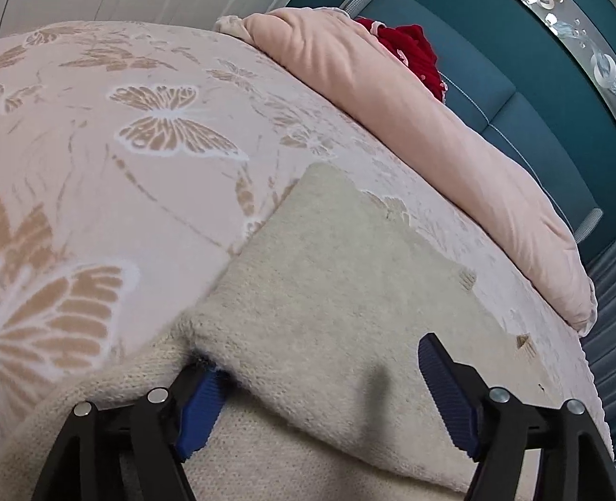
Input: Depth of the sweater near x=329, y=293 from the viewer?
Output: 5.9 inches
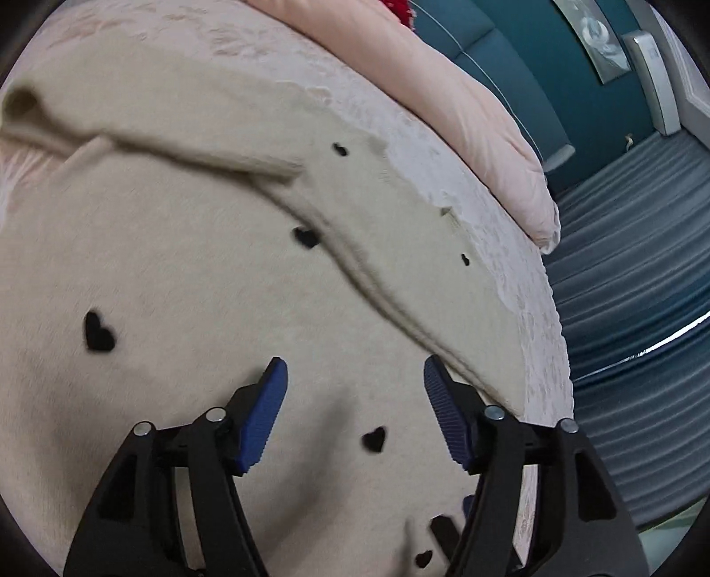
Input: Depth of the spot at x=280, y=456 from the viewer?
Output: 4.7 inches
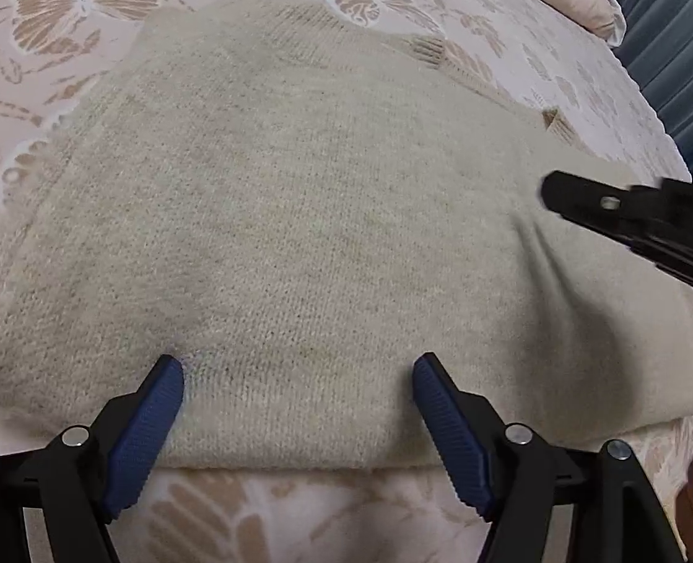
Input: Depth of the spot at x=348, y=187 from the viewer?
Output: 5.8 inches
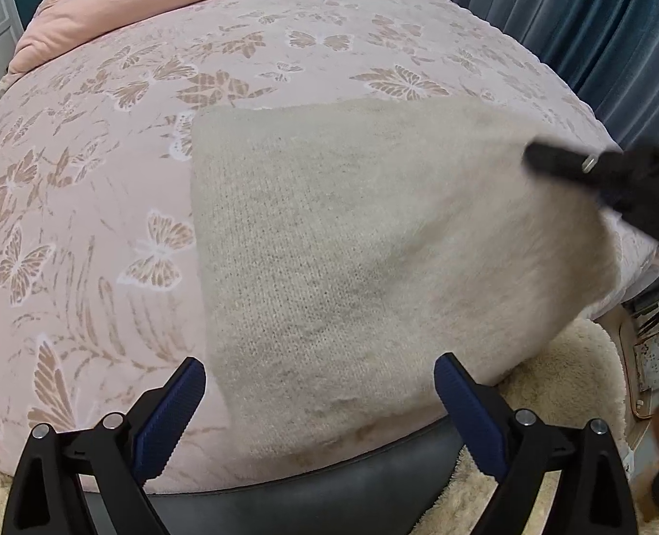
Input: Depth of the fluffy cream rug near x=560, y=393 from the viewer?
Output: 6.6 inches
